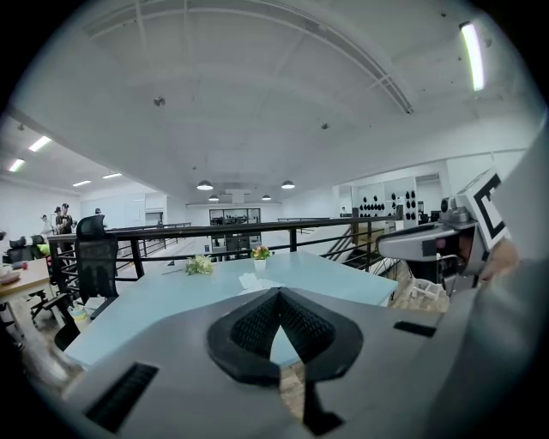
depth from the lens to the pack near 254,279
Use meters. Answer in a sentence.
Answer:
The estimated depth of the pack near 254,279 from the camera is 0.493 meters.
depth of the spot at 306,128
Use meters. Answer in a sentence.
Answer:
The estimated depth of the spot at 306,128 from the camera is 3.022 meters.
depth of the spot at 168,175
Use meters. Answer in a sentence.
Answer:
The estimated depth of the spot at 168,175 from the camera is 3.351 meters.
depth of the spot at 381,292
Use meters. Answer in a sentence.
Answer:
The estimated depth of the spot at 381,292 from the camera is 0.394 meters.
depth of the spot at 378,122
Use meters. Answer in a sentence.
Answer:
The estimated depth of the spot at 378,122 from the camera is 2.383 meters.
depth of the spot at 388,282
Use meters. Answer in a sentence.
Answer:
The estimated depth of the spot at 388,282 from the camera is 0.454 meters.
